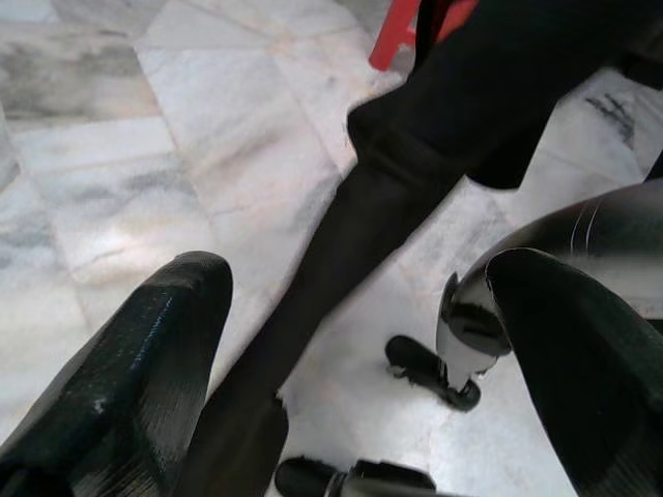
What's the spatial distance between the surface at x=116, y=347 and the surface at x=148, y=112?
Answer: 40.0 in
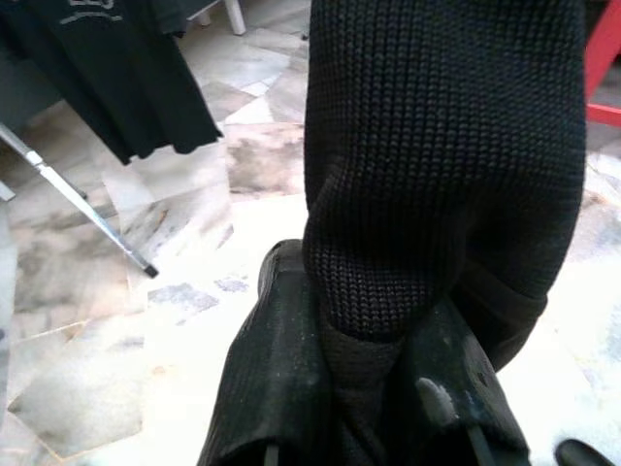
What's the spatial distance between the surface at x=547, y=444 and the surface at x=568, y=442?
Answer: 1.2 in
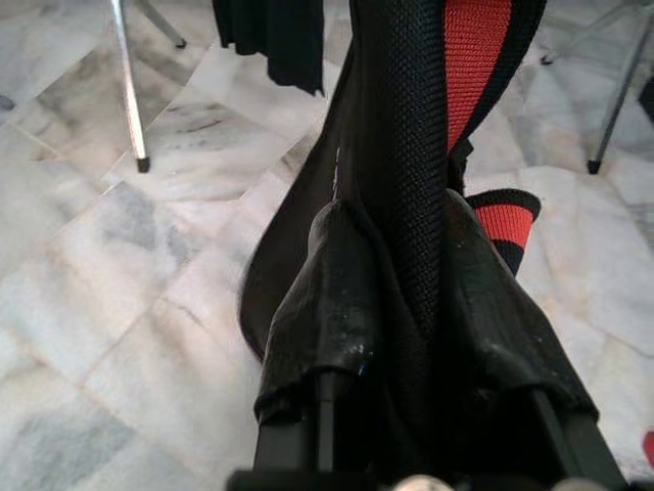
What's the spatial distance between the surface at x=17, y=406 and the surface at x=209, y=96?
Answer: 30.2 in
